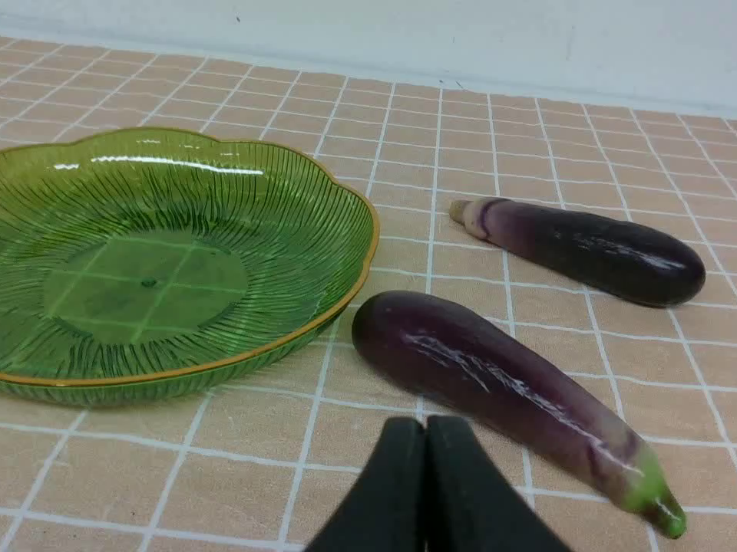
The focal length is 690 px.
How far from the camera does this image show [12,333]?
351 millimetres

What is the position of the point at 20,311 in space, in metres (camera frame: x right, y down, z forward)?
(-0.177, 0.018, 0.366)

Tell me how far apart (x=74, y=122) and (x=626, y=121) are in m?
0.493

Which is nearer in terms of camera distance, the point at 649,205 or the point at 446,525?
the point at 446,525

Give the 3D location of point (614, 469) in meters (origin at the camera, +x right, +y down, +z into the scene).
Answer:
(0.099, 0.078, 0.275)

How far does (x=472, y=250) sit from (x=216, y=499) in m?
0.238

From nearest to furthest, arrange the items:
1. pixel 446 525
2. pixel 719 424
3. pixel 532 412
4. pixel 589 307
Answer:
pixel 446 525, pixel 532 412, pixel 719 424, pixel 589 307

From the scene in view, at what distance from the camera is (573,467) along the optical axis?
287 mm

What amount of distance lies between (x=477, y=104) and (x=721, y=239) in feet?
0.926

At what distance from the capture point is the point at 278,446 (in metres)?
0.300

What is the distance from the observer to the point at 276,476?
287 mm

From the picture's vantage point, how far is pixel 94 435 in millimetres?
299

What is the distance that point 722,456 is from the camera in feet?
1.016

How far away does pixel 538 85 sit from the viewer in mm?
725

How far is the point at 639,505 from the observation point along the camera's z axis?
273 mm

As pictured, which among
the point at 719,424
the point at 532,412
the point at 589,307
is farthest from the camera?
the point at 589,307

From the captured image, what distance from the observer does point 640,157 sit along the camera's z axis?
595 mm

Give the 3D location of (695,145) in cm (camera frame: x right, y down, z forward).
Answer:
(29.9, -12.0, 62.9)

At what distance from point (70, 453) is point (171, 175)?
8.37 inches

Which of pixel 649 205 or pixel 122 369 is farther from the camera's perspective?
pixel 649 205

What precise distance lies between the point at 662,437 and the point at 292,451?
17.0cm

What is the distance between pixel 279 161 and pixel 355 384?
0.608 feet

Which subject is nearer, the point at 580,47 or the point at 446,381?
the point at 446,381
